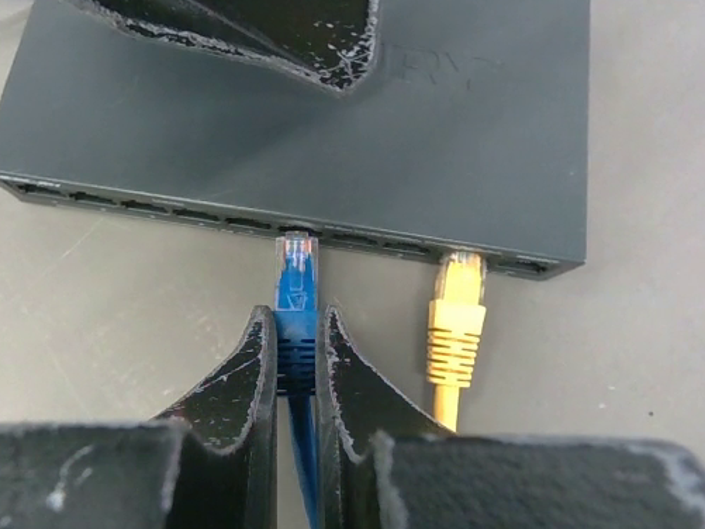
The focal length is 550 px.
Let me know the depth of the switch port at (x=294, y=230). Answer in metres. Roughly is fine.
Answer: 0.15 metres.
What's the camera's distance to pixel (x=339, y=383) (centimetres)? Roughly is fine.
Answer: 9 centimetres.
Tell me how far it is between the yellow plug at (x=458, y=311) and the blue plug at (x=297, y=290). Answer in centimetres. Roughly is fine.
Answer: 4 centimetres.
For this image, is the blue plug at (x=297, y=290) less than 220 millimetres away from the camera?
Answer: Yes.
